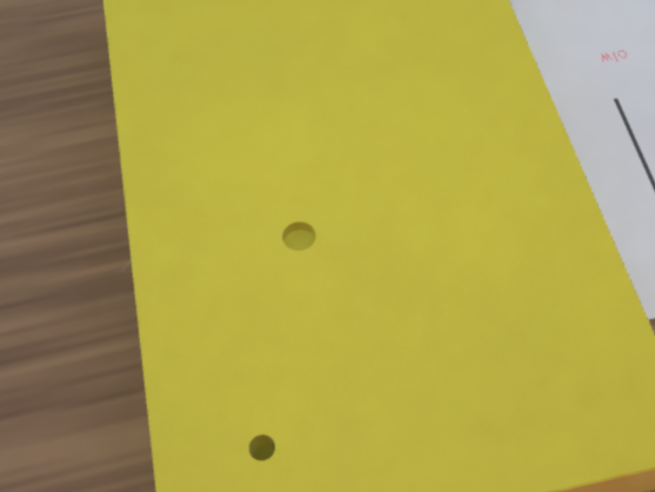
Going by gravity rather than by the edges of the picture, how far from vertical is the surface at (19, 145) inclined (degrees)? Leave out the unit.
90

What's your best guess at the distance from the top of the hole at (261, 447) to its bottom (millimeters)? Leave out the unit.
10

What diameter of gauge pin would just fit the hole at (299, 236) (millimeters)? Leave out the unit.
9

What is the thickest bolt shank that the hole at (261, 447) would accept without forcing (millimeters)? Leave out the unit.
7

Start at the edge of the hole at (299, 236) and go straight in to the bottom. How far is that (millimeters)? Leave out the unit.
4

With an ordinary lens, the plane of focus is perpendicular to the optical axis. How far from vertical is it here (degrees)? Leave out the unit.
60

